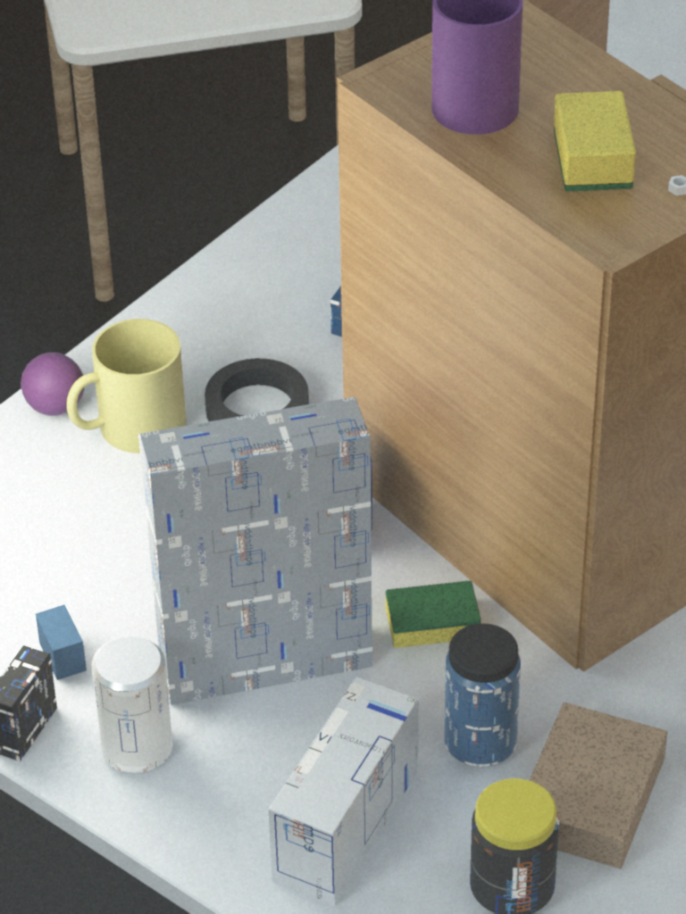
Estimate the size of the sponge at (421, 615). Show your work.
Real size ≈ 8.8 cm
Endpoints: (388, 619), (478, 609)
Size in pixels = √((478 − 388)² + (619 − 609)²) = 91 px
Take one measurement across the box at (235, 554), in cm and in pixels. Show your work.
Real size ≈ 20.1 cm
Endpoints: (151, 569), (370, 532)
Size in pixels = √((370 − 151)² + (569 − 532)²) = 222 px
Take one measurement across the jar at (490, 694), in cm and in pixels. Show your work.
Real size ≈ 6.6 cm
Endpoints: (445, 693), (518, 696)
Size in pixels = √((518 − 445)² + (696 − 693)²) = 73 px
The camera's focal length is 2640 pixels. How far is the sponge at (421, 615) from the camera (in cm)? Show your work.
Distance = focal length × real size / size in pixels = 2640 × 8.8 / 91 = 255.3 cm
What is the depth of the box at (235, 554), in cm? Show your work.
Distance = focal length × real size / size in pixels = 2640 × 20.1 / 222 = 239.0 cm
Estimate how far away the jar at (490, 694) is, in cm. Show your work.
Distance = focal length × real size / size in pixels = 2640 × 6.6 / 73 = 238.7 cm
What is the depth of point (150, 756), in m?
2.41
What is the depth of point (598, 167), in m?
2.24
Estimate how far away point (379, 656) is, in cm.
252.8
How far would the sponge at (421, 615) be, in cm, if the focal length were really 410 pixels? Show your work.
Distance = focal length × real size / size in pixels = 410 × 8.8 / 91 = 39.6 cm
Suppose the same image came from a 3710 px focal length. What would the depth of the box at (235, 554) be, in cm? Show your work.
Distance = focal length × real size / size in pixels = 3710 × 20.1 / 222 = 335.9 cm
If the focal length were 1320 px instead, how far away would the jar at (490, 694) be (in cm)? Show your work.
Distance = focal length × real size / size in pixels = 1320 × 6.6 / 73 = 119.3 cm
